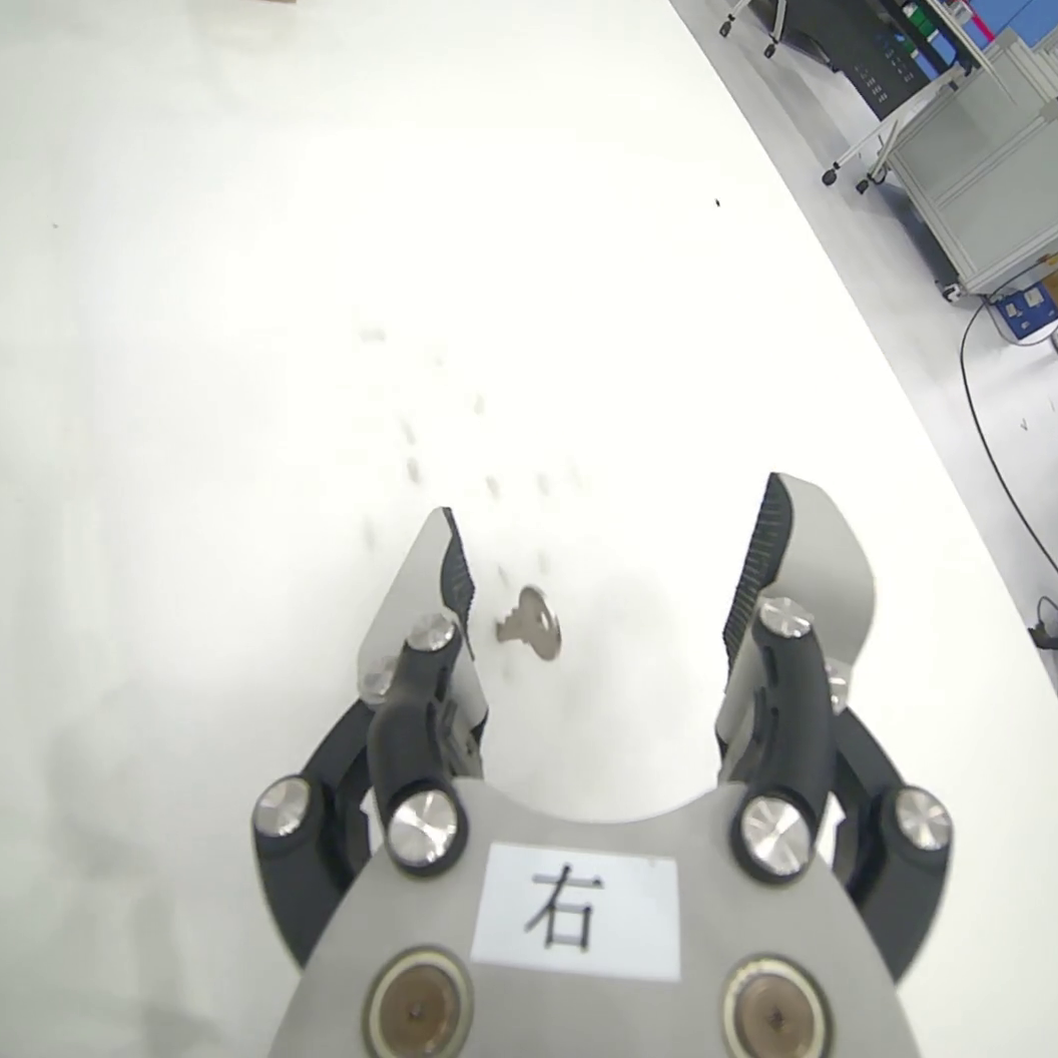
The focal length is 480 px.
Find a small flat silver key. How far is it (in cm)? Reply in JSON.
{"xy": [531, 621], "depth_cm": 15.0}
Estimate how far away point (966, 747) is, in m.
0.216
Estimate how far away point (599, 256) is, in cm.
21.7
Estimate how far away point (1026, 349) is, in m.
2.924
